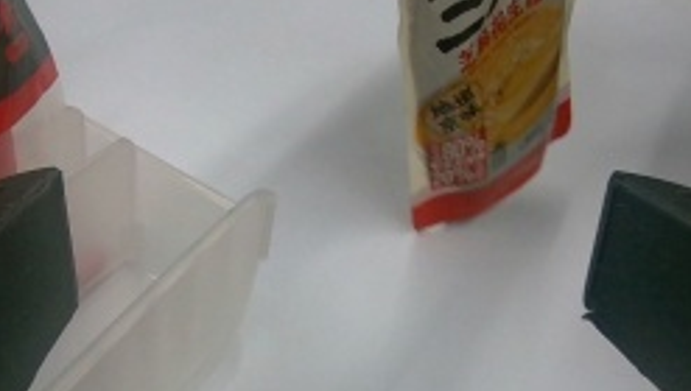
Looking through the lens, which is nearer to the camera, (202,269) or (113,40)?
(202,269)

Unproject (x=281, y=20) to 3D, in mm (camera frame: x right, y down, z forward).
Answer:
(-41, -108, 379)

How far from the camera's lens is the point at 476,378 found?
226mm

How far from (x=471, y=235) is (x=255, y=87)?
13.8 centimetres

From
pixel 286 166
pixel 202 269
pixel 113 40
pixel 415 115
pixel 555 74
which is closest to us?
pixel 202 269

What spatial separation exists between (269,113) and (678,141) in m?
0.23

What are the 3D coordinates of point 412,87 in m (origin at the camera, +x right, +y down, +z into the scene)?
(0.024, -0.039, 0.224)

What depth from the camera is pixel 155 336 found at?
13.1cm

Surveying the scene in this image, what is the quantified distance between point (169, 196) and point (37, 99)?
0.174 ft

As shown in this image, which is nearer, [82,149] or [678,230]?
[678,230]

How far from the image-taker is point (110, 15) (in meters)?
0.35

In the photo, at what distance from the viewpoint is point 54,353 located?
0.652 feet

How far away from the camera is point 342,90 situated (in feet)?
1.11

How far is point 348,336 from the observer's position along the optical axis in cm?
22.8

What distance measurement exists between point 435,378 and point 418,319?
2.5 cm

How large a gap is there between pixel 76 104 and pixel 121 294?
0.12m

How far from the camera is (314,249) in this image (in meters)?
0.26

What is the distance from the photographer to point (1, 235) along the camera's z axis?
0.07 meters

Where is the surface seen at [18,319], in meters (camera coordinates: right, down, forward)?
(-0.045, 0.017, 0.079)

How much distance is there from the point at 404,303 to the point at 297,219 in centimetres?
5.9

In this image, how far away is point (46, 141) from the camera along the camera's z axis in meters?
0.19

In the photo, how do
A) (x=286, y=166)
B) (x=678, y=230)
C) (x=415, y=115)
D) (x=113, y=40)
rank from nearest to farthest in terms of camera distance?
1. (x=678, y=230)
2. (x=415, y=115)
3. (x=286, y=166)
4. (x=113, y=40)

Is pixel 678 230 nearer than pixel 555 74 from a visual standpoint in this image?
Yes
